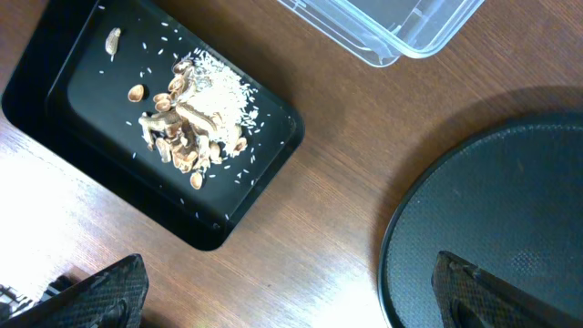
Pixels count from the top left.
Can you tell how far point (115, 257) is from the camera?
Around 14.9 in.

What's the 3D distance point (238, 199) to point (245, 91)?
Around 5.0 in.

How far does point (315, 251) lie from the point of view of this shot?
Around 14.4 in.

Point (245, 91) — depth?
Around 12.7 in.

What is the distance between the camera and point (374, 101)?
Around 12.8 in.

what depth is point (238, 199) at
Around 13.9 in.

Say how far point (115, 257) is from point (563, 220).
Around 21.7 in.

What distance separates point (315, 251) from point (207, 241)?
Around 5.2 in.

